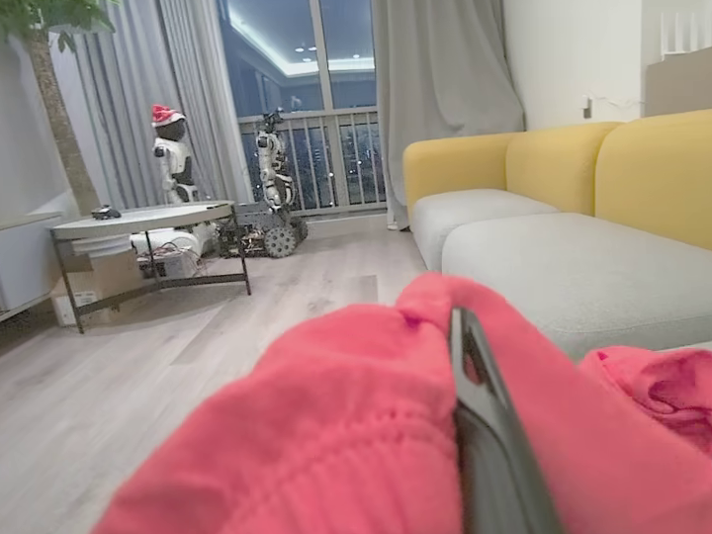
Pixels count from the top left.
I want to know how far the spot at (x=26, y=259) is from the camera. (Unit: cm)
Roughly 226.4 cm.
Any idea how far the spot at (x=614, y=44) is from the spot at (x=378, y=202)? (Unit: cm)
Roughly 232.5 cm.
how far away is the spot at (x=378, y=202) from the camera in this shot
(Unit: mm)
Roughly 4094 mm.
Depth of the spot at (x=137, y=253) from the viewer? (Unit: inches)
Roughly 109.4 in.
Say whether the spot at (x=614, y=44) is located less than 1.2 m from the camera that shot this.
No.
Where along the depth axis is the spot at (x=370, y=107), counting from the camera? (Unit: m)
Roughly 3.947 m.
